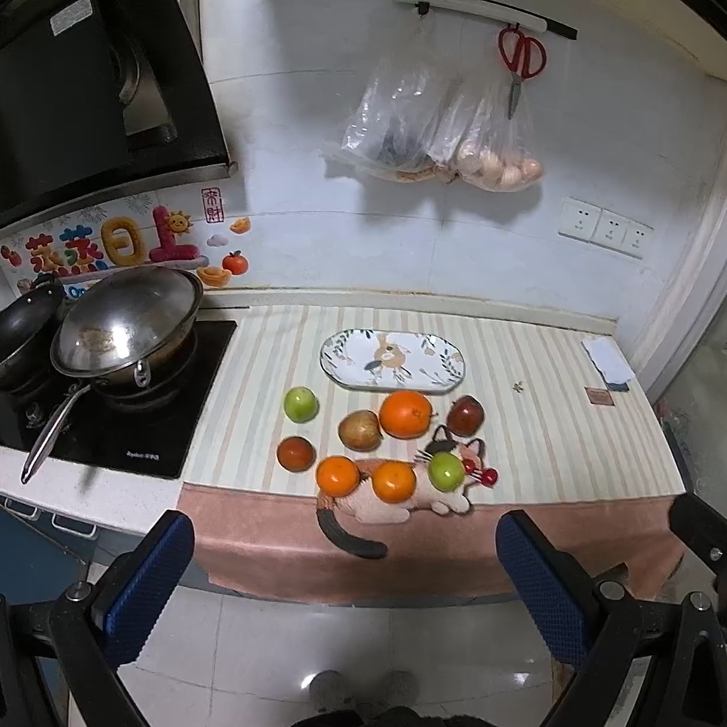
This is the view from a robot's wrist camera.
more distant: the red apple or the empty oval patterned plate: empty oval patterned plate
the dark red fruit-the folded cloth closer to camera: dark red fruit
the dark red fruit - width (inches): 2.4
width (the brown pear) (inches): 2.7
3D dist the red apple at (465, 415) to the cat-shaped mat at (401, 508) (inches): 7.3
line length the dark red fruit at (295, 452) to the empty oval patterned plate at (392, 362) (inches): 11.4
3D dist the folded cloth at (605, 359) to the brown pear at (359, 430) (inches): 26.2
